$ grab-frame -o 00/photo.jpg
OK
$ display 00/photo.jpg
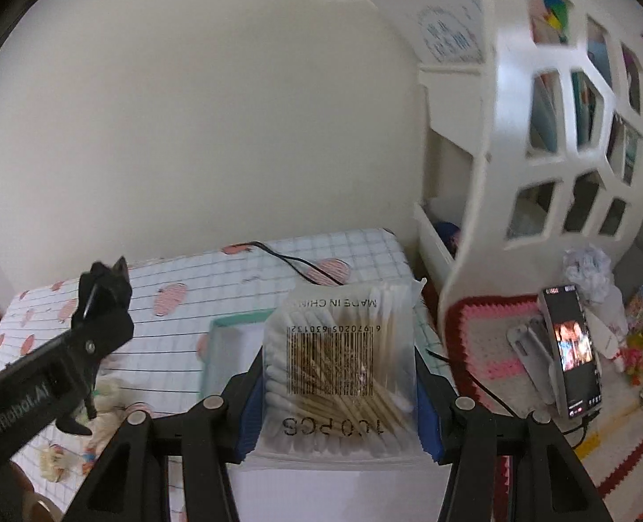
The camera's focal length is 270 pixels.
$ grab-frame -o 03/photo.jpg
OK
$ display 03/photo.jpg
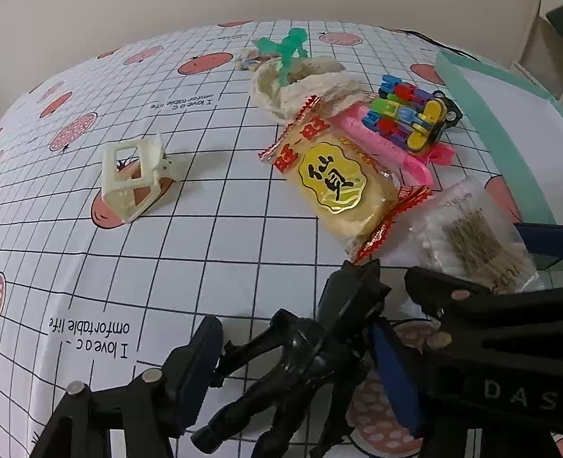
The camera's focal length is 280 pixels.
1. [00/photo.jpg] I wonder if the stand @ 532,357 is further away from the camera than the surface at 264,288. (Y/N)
N
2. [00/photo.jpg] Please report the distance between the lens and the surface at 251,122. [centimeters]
34.9
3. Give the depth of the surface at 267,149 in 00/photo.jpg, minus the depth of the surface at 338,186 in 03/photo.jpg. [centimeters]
25.2
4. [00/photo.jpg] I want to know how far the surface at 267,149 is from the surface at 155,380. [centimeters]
34.6
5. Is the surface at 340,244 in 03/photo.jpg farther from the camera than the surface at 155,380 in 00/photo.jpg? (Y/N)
N
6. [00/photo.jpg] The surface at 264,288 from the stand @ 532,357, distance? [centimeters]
33.4
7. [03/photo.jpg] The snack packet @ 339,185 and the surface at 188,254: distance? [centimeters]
8.0
